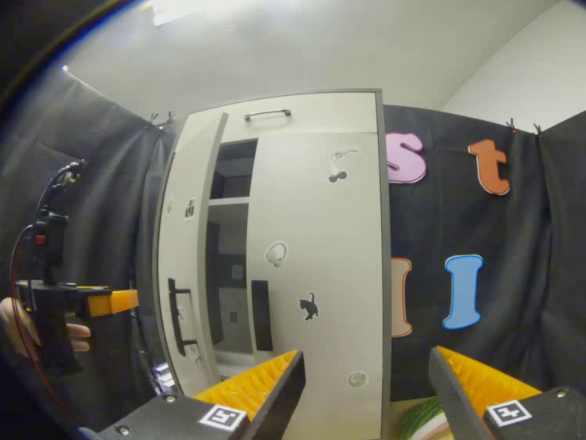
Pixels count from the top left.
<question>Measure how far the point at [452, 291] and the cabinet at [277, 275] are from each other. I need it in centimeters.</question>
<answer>I'd say 63.9 centimeters.</answer>
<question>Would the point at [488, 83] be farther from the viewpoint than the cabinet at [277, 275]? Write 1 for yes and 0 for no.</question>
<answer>1</answer>
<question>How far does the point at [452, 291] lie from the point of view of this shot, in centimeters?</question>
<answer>Roughly 68.9 centimeters from the viewpoint.</answer>
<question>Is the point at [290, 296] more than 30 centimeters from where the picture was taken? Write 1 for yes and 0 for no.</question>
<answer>1</answer>
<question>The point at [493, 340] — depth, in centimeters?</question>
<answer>60.9 centimeters from the camera.</answer>
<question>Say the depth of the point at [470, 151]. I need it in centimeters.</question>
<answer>77.3 centimeters, roughly.</answer>
